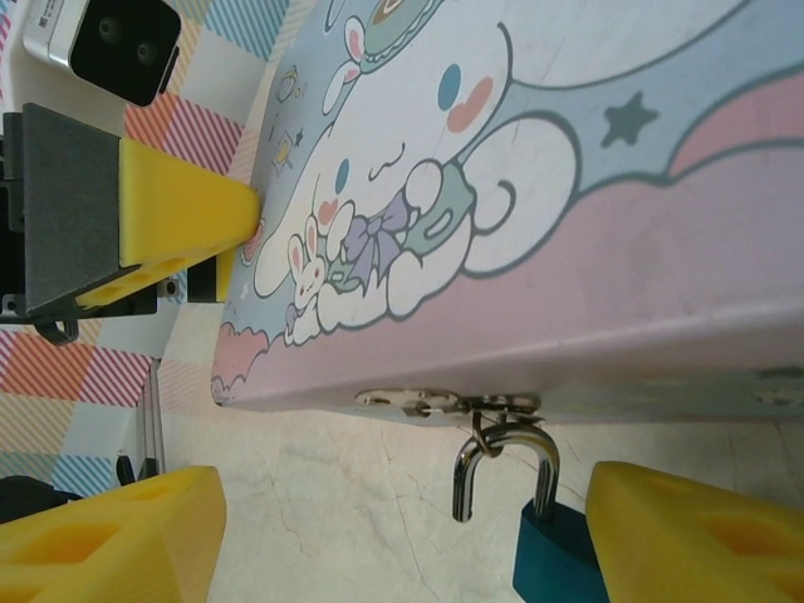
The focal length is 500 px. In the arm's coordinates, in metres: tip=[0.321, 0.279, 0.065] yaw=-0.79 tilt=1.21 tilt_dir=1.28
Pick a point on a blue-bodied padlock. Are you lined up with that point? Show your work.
Blue-bodied padlock: pixel (557, 570)
Where the gripper would land if lowered vertically: (516, 501)
Error right in the image ≈ 0.009 m
Error up in the image ≈ -0.014 m
Image right, in the arm's axes = (cos(yaw), sin(yaw)) = (cos(-0.79), sin(-0.79)) = (0.704, -0.710)
Image up, in the arm's axes = (-sin(yaw), cos(yaw)) = (0.710, 0.704)
Move = error right × image right + error up × image up = 0.009 × (0.704, -0.710) + (-0.014) × (0.710, 0.704) = (-0.004, -0.016) m
Goal = tip + move = (0.321, 0.279) + (-0.004, -0.016) = (0.317, 0.263) m
Distance to move = √((-0.004)² + (-0.016)²) = 0.016 m
Lined up (within 0.02 m)? 0.016 < 0.02, so yes
